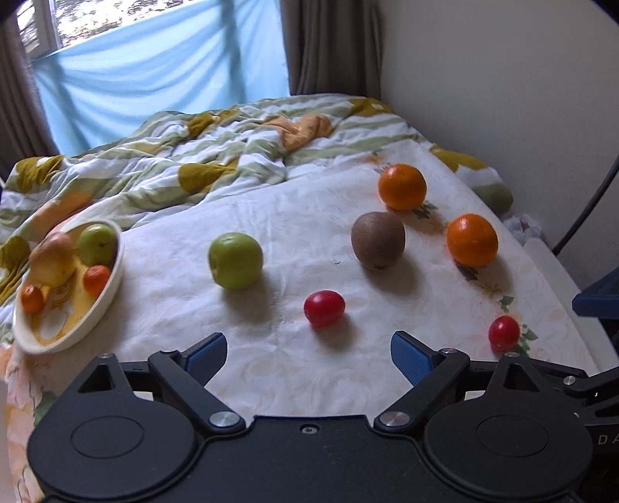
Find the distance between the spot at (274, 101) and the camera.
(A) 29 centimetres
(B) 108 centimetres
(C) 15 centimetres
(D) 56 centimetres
B
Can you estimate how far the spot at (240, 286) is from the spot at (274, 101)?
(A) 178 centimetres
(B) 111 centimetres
B
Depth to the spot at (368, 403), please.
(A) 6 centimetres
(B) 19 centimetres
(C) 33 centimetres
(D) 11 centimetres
B
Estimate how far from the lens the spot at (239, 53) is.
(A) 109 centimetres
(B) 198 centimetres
A
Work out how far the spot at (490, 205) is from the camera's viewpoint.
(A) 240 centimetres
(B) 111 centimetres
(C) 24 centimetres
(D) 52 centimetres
D
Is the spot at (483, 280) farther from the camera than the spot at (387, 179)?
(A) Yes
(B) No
B
